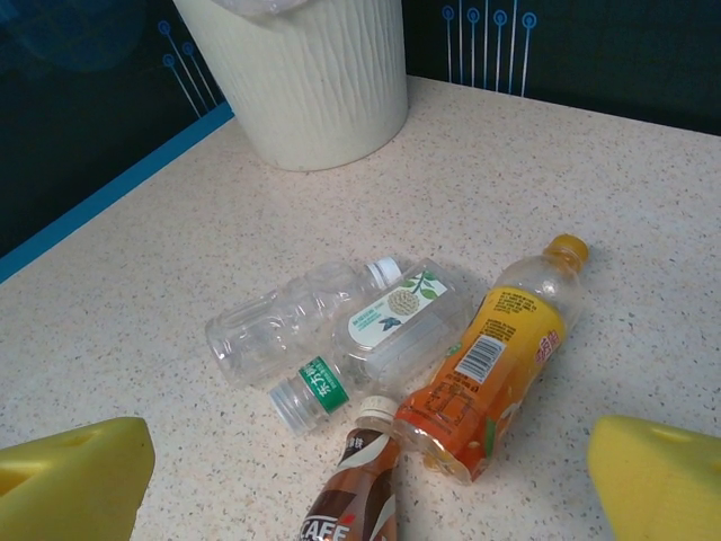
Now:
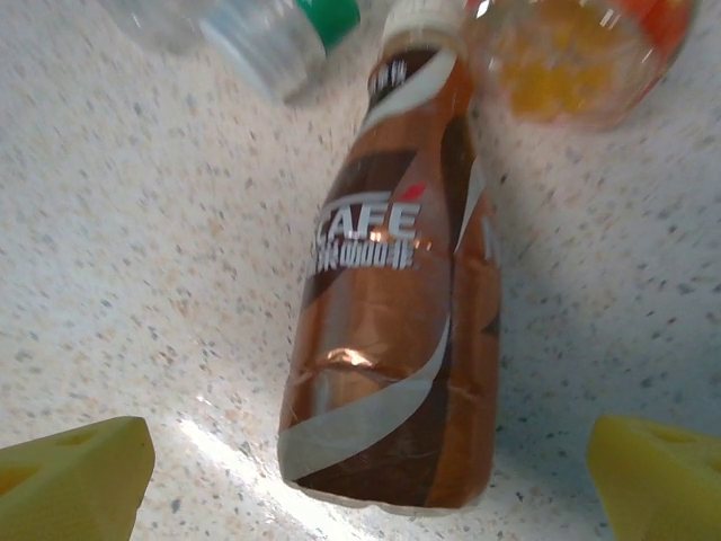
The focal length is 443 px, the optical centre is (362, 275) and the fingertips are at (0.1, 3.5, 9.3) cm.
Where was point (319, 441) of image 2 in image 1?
out of view
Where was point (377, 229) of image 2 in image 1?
[328, 537]
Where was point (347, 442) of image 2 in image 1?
out of view
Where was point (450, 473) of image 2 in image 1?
out of view
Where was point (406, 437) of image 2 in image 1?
out of view
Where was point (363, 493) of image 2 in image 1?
out of view
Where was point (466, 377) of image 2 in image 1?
out of view
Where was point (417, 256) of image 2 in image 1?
out of view
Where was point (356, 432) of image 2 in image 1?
out of view
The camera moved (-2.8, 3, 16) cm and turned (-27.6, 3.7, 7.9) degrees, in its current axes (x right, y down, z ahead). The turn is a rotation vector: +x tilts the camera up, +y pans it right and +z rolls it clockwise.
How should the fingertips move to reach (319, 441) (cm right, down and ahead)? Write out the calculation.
Same point in image 1: out of view, so can't triangulate
Depth by eye ~ 10.1 cm
Right of the camera = (x - centre x) * depth / focal length = (319 - 362) * 10.1 / 443 = -1.0 cm
Down from the camera = (y - centre y) * depth / focal length = (441 - 275) * 10.1 / 443 = 3.8 cm
From the fingertips = (right, down, depth) - fingertips = (-1.0, 3.8, 10.1) - (0.1, 3.5, 9.3) = (-1.1, 0.3, 0.8) cm
Between the fingers? maybe
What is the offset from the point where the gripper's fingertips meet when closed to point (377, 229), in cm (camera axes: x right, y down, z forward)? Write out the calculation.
Same point in image 1: (328, 537)
Lens distortion: small
With the camera's turn undone = (328, 537) rotated by (27.6, -3.7, -7.9) degrees = (323, 303)
Shift in y = 303 - 229 = 74 px
Pixels from centre = 303 - 275 = 28 px
Depth = (focal length * move down - pixels from centre * move ahead) / shift = (443 * 3 - 28 * 16) / 74 = (1329 - 448) / 74 = 881 / 74 = 11.9 cm
Right of the camera = (x - centre x) * depth / focal length = (377 - 362) * 11.9 / 443 = 0.4 cm
Down from the camera = (y - centre y) * depth / focal length = (229 - 275) * 11.9 / 443 = -1.2 cm
From the fingertips = (right, down, depth) - fingertips = (0.4, -1.2, 11.9) - (0.1, 3.5, 9.3) = (0.3, -4.7, 2.6) cm
Between the fingers? no
